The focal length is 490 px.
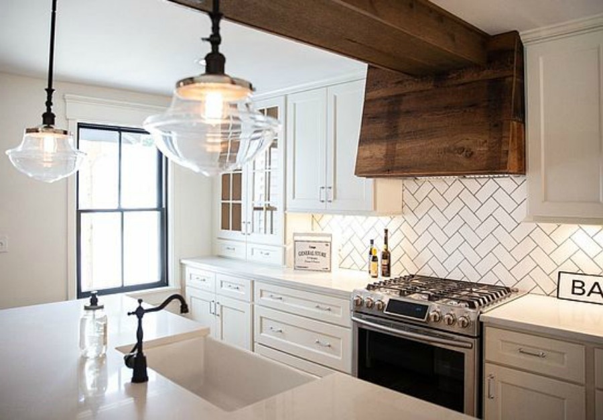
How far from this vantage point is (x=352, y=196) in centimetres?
353

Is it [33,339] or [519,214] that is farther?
[519,214]

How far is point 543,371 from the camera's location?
7.52 ft

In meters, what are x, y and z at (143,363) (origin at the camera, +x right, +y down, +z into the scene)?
(-0.54, 0.53, 1.67)

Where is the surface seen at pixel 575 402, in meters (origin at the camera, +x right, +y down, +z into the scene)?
(1.24, 0.87, 2.21)

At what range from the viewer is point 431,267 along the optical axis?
344cm

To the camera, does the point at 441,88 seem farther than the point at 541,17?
Yes

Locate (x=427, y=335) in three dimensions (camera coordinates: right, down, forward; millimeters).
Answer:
(682, 674, 2621)

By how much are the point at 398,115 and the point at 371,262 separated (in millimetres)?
1118

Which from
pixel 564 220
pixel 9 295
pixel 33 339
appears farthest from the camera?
pixel 9 295

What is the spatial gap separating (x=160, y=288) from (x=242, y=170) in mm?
1328

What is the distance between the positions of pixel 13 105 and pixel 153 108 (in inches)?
45.1

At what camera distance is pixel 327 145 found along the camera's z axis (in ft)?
12.1

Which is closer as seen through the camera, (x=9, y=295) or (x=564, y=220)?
(x=564, y=220)

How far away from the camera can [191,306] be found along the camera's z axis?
4570 millimetres

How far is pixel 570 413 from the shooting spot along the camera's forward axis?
2217 mm

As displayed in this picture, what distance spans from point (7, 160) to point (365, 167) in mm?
2666

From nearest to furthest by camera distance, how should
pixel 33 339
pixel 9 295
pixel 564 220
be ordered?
pixel 33 339 < pixel 564 220 < pixel 9 295

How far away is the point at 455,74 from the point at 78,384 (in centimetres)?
245

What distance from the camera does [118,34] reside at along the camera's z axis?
2773mm

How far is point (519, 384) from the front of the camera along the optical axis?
7.73 ft

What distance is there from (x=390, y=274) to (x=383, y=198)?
586mm

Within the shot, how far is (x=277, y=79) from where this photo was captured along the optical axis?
376 centimetres
